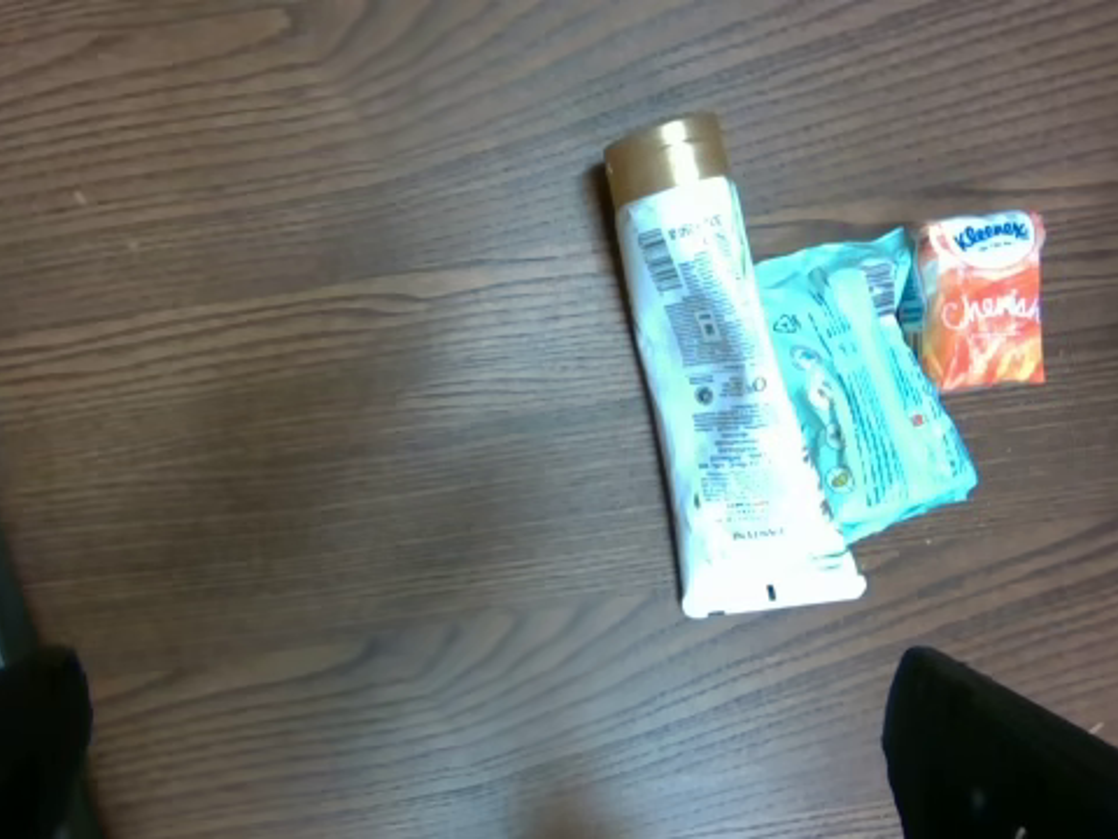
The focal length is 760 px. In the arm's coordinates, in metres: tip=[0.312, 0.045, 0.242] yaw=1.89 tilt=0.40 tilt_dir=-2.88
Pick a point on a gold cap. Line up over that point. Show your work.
Gold cap: at (669, 154)
Where the gripper would land: (456, 466)
Error right in the image ≈ 0.082 m
Error up in the image ≈ 0.129 m
Image right, in the arm's axes = (cos(yaw), sin(yaw)) = (cos(1.89), sin(1.89)) = (-0.314, 0.949)
Image up, in the arm's axes = (-sin(yaw), cos(yaw)) = (-0.949, -0.314)
Move = error right · image right + error up · image up = 0.082 · (-0.314, 0.949) + 0.129 · (-0.949, -0.314) = (-0.148, 0.037) m
Goal = tip + move = (0.312, 0.045) + (-0.148, 0.037) = (0.164, 0.082) m
Distance to move = √((-0.148)² + 0.037²) = 0.153 m
Lined up to begin with (within 0.02 m)? 0.153 ≥ 0.02, so no
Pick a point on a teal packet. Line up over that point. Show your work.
Teal packet: at (886, 450)
Where the gripper would land: (456, 466)
Error right in the image ≈ 0.181 m
Error up in the image ≈ 0.012 m
Image right, in the arm's axes = (cos(yaw), sin(yaw)) = (cos(1.89), sin(1.89)) = (-0.314, 0.949)
Image up, in the arm's axes = (-sin(yaw), cos(yaw)) = (-0.949, -0.314)
Move = error right · image right + error up · image up = 0.181 · (-0.314, 0.949) + 0.012 · (-0.949, -0.314) = (-0.068, 0.168) m
Goal = tip + move = (0.312, 0.045) + (-0.068, 0.168) = (0.244, 0.213) m
Distance to move = √((-0.068)² + 0.168²) = 0.181 m
Lined up to begin with (within 0.02 m)? 0.181 ≥ 0.02, so no
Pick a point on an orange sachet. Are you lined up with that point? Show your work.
Orange sachet: at (979, 350)
Where the gripper would land: (456, 466)
Error right in the image ≈ 0.218 m
Error up in the image ≈ 0.054 m
Image right, in the arm's axes = (cos(yaw), sin(yaw)) = (cos(1.89), sin(1.89)) = (-0.314, 0.949)
Image up, in the arm's axes = (-sin(yaw), cos(yaw)) = (-0.949, -0.314)
Move = error right · image right + error up · image up = 0.218 · (-0.314, 0.949) + 0.054 · (-0.949, -0.314) = (-0.120, 0.190) m
Goal = tip + move = (0.312, 0.045) + (-0.120, 0.190) = (0.192, 0.235) m
Distance to move = √((-0.120)² + 0.190²) = 0.225 m
Lined up (within 0.02 m)? 0.225 ≥ 0.02, so no
